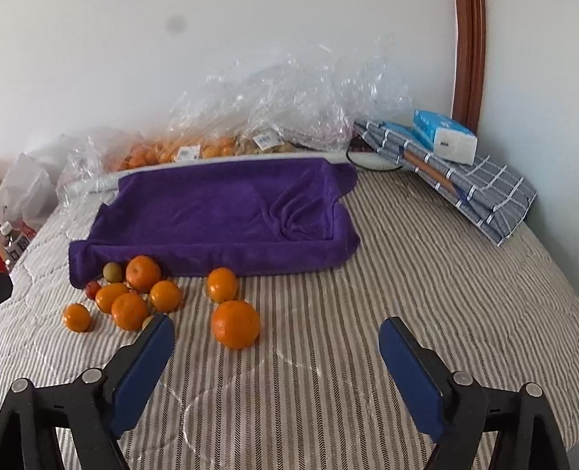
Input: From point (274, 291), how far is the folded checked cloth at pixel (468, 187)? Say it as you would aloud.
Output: Twenty-nine centimetres
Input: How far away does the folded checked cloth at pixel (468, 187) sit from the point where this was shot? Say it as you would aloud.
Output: Thirty-three centimetres
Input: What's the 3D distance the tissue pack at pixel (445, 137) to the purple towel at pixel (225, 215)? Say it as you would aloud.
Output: Thirty-eight centimetres
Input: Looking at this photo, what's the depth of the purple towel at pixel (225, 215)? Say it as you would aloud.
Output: Thirty-eight centimetres
